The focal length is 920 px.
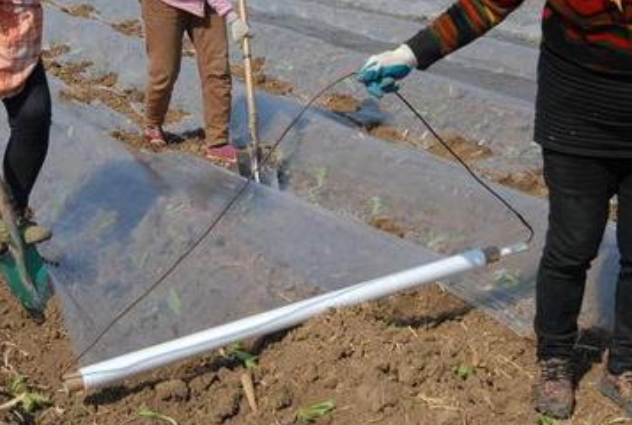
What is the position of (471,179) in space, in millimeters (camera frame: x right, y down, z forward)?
(653, -140, 3939)

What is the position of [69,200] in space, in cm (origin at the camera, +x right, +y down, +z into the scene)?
(-105, -5, 389)

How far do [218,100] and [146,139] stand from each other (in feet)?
1.94

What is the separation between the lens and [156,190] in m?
3.84

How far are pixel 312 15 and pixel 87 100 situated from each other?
2.93 meters

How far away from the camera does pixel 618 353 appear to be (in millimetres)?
2610

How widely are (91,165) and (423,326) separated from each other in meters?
1.86

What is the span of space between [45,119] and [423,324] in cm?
149

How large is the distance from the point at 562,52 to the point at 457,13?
0.34 metres

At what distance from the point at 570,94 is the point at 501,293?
0.96 metres

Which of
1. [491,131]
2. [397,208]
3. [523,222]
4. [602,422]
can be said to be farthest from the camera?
[491,131]

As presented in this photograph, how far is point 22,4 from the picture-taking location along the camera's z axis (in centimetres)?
302

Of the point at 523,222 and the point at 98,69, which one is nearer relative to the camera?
the point at 523,222

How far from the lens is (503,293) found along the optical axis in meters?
3.14

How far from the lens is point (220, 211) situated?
3.64 m

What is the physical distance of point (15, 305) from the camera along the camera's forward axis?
3.33 meters

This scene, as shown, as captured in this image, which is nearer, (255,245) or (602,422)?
(602,422)

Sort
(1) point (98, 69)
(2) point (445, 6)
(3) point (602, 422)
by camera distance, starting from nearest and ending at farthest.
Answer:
(3) point (602, 422) → (1) point (98, 69) → (2) point (445, 6)

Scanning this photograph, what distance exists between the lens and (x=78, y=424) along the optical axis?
2.66 m

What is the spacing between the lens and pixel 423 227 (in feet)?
12.5

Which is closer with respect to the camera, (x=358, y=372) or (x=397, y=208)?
(x=358, y=372)

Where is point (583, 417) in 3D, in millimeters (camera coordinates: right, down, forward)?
(732, 559, 2641)

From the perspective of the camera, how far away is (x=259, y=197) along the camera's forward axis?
3.67 metres
